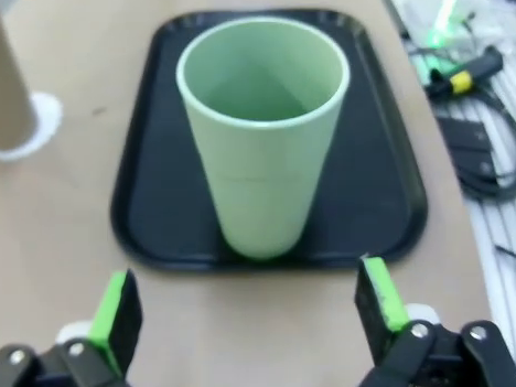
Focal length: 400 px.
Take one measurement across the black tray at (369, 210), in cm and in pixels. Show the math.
Real size ≈ 26.3 cm
Opposite edges: (125, 143), (406, 137)
Size in the image = √((406 − 125)² + (143 − 137)²) = 281 px
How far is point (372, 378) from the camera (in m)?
0.076
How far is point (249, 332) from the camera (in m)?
0.264
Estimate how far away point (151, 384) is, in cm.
24.3
